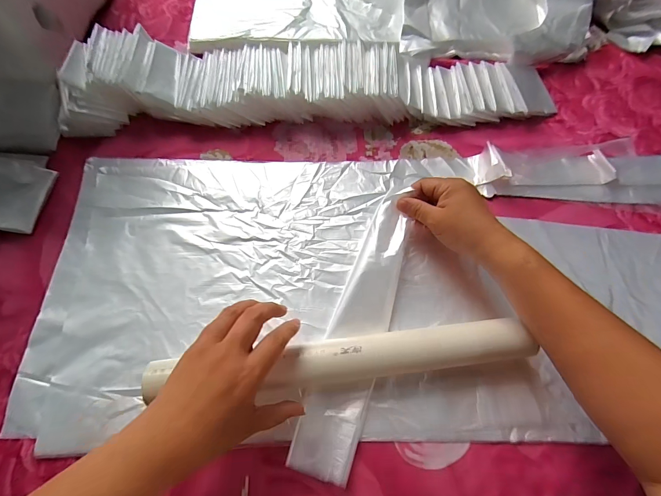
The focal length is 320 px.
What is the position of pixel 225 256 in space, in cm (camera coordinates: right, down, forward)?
(-11.8, 1.0, 36.6)

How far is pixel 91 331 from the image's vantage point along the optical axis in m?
0.33

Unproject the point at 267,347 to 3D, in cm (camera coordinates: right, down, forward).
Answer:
(-4.9, 7.7, 25.2)

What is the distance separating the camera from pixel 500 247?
28.7 centimetres

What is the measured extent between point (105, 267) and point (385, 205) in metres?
0.32

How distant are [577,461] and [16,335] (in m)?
0.56

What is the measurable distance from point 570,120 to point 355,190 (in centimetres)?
31.7

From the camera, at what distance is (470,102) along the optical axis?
0.43 m

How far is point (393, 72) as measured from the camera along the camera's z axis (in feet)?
1.35

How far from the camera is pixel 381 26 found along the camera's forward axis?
48.8 cm

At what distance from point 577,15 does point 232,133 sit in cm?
52.3

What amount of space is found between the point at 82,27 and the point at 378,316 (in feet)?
1.83

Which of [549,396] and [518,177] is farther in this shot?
[518,177]

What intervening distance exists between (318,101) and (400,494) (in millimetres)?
425

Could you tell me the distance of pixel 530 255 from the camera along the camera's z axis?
0.28 m

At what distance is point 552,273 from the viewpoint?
270mm

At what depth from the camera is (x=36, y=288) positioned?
0.34m

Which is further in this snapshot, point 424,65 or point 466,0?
point 466,0

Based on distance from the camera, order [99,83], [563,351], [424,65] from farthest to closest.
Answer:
[424,65] > [99,83] > [563,351]

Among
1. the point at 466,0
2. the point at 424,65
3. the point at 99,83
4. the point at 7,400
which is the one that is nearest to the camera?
the point at 7,400

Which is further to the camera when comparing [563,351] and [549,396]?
[549,396]

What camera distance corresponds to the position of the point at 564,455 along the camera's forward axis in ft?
0.97

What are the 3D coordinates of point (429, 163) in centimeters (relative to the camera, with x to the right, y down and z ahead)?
(12.7, -10.8, 41.2)
